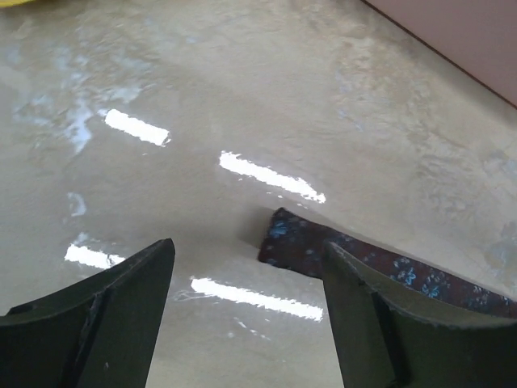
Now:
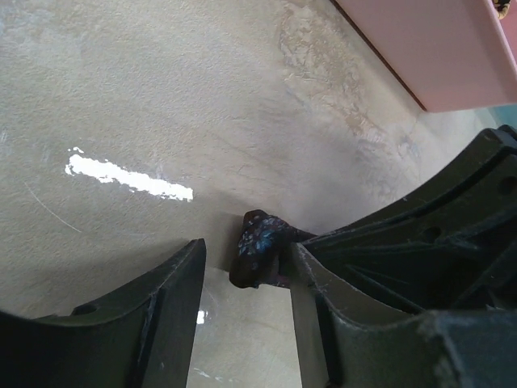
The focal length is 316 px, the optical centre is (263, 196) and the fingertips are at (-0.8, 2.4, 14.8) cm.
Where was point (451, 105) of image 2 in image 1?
out of view
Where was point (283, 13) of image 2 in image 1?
[340, 47]
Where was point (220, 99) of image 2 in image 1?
[273, 123]
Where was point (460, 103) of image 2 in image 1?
out of view
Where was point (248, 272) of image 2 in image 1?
[276, 255]
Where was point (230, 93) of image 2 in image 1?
[282, 118]
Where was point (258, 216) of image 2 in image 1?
[282, 212]
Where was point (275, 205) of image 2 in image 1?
[317, 208]
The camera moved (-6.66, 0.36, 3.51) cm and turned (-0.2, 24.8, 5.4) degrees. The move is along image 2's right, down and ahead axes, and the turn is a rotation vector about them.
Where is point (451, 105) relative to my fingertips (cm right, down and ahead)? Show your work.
Same point in image 1: out of view, so can't triangulate
Estimated depth ≈ 29.6 cm
Right of the camera ≈ 17.8 cm
Down from the camera ≈ -8.7 cm
From the fingertips = (right, down, depth) − fingertips = (17.8, -8.7, 29.6) − (-0.8, 2.4, 14.8) = (18.6, -11.1, 14.8) cm
If I closed now, would that point be between the fingertips? no
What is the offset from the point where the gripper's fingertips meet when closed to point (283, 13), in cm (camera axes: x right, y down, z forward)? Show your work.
Same point in image 1: (340, 47)
Lens distortion: small
Without the rotation = (340, 47) rotated by (0.2, -24.8, -5.4) degrees = (187, 46)
Disparity in x = 187 − 283 = -96 px
Pixels from centre = 187 − 263 = -76 px
Depth = (focal length × move right − pixels from centre × move ahead) ÷ disparity = (316 × (-6.66) − (-76) × 3.51) ÷ (-96) = (-2104.56 − (-266.76)) ÷ (-96) = -1837.8 ÷ (-96) = 19.1 cm
Right of the camera = (x − centre x) × depth ÷ focal length = (283 − 263) × 19.1 ÷ 316 = 1.2 cm
Down from the camera = (y − centre y) × depth ÷ focal length = (13 − 196) × 19.1 ÷ 316 = -11.1 cm
From the fingertips = (right, down, depth) − fingertips = (1.2, -11.1, 19.1) − (-0.8, 2.4, 14.8) = (2.0, -13.5, 4.3) cm
If I closed now, would that point be between the fingertips? no
